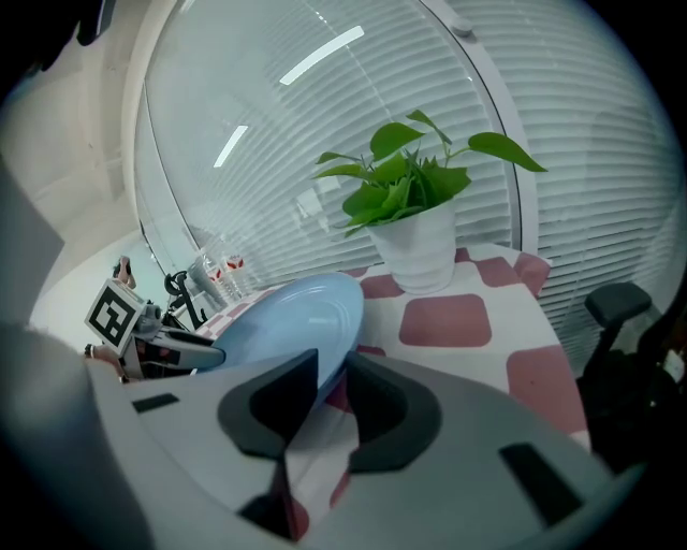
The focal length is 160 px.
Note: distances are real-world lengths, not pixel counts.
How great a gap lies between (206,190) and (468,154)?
2.448 feet

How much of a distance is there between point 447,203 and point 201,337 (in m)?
0.380

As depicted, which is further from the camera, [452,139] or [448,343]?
[452,139]

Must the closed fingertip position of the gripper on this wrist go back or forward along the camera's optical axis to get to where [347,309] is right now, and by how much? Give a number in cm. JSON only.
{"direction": "forward", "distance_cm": 7.1}

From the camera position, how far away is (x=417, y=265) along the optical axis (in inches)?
6.31

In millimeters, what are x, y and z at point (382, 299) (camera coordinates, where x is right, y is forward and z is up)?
(64, 212, -35)

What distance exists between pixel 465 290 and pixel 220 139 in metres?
0.652

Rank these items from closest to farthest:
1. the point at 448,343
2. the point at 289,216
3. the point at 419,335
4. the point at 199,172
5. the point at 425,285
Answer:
1. the point at 448,343
2. the point at 419,335
3. the point at 425,285
4. the point at 289,216
5. the point at 199,172

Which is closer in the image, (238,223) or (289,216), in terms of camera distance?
(289,216)

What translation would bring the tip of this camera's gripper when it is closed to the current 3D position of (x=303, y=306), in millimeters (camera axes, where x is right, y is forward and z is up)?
(-41, 126, 4)

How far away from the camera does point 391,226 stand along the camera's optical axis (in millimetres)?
144

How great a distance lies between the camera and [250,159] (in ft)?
1.101

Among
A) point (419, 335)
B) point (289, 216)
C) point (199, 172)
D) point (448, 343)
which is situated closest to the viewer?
point (448, 343)

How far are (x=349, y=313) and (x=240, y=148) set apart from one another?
479mm

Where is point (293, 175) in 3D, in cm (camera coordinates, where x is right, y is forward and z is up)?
(-9.3, 32.1, 21.6)

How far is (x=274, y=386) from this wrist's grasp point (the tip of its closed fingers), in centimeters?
4.8

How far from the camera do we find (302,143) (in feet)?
0.902

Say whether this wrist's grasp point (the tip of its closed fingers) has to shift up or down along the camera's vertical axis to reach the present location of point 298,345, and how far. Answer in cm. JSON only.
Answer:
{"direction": "down", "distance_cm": 3.2}

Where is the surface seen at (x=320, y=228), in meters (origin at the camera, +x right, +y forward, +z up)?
(-0.035, 0.367, 0.104)

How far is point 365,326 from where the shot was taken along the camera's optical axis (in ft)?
0.596

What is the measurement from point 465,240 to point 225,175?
634 mm

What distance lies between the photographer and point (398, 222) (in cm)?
13.9

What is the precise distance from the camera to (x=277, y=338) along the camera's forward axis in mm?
211

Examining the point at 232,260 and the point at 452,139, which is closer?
the point at 452,139

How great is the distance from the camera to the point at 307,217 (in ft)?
1.199

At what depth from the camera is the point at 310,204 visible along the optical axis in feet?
1.130

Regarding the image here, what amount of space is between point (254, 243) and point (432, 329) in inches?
20.85
